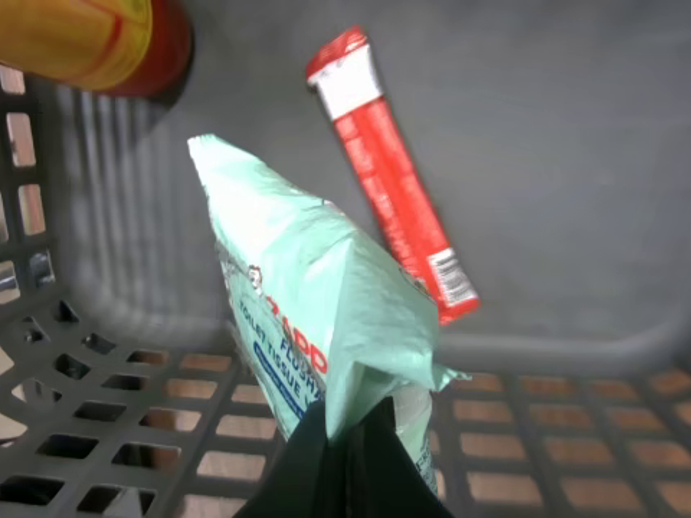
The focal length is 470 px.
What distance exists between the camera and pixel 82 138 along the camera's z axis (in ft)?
0.83

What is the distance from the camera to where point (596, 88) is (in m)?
0.22

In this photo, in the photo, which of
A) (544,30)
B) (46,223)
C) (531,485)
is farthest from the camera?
(46,223)

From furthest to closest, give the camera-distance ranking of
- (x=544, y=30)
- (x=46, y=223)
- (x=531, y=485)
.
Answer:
(x=46, y=223)
(x=544, y=30)
(x=531, y=485)

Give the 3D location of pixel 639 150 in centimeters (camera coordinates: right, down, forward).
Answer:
(14.6, -5.4, 22.9)

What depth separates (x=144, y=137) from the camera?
25.1cm

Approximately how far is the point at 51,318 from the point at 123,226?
0.06 meters

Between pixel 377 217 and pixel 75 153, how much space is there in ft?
0.56

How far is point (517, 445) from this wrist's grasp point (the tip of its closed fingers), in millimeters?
140

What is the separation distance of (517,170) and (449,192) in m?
0.04

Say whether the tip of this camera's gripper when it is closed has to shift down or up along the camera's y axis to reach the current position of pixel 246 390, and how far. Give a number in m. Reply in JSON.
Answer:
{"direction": "down", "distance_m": 0.032}

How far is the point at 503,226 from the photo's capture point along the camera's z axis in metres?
0.24

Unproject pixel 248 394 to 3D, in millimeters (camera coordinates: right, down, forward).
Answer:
(-48, 67, 229)

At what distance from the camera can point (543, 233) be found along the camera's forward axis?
0.24m

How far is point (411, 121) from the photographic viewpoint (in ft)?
0.77

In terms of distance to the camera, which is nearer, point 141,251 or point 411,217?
point 411,217

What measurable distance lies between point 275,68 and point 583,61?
150 millimetres

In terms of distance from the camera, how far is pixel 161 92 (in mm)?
244

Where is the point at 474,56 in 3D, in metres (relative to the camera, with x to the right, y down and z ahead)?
(0.063, -0.098, 0.226)

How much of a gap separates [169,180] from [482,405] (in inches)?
7.94

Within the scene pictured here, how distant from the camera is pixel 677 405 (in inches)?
8.87

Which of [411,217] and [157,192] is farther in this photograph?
[157,192]

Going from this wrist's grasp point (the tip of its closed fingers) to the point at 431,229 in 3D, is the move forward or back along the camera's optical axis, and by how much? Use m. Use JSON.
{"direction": "forward", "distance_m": 0.141}

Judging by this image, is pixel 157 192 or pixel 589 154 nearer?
pixel 589 154

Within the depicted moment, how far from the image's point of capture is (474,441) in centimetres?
20.4

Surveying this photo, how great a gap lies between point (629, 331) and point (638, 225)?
58mm

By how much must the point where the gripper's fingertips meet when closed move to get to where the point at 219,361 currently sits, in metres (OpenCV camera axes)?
(-0.069, 0.023, 0.162)
